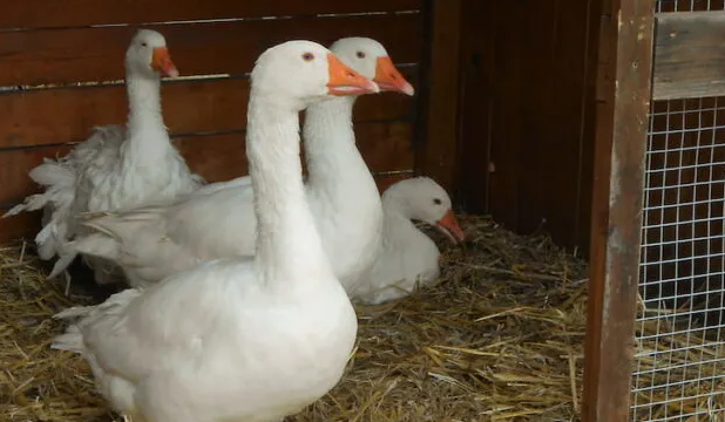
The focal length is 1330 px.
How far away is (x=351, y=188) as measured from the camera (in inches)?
195

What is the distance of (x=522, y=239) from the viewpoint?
6658 mm

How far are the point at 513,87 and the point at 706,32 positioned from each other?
307cm

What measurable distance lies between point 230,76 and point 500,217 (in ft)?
5.25

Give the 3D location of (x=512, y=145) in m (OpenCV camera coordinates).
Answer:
(0.75, -0.33, 6.78)

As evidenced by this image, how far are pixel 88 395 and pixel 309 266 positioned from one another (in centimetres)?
140

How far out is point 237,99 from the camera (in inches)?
257

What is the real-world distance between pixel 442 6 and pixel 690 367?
2595mm

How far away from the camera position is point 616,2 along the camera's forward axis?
3.54 metres

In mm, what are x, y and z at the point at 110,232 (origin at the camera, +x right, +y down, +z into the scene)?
(-1033, 88, 5403)

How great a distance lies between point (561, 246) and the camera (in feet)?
21.3

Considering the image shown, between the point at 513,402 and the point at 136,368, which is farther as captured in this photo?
the point at 513,402

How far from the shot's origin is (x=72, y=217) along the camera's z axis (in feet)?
19.1

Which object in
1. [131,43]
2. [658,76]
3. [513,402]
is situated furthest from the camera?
[131,43]

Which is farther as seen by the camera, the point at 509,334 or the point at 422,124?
the point at 422,124

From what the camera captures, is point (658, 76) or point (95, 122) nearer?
point (658, 76)

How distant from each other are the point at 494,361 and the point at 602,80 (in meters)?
1.86

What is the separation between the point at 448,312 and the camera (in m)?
5.81

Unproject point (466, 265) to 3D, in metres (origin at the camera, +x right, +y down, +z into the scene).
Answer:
(0.49, 0.26, 6.35)

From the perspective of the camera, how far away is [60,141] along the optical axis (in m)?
6.27

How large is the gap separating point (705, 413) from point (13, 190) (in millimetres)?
3360

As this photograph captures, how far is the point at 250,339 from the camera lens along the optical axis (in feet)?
12.3

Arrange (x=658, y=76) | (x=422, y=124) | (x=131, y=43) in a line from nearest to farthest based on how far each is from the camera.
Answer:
1. (x=658, y=76)
2. (x=131, y=43)
3. (x=422, y=124)
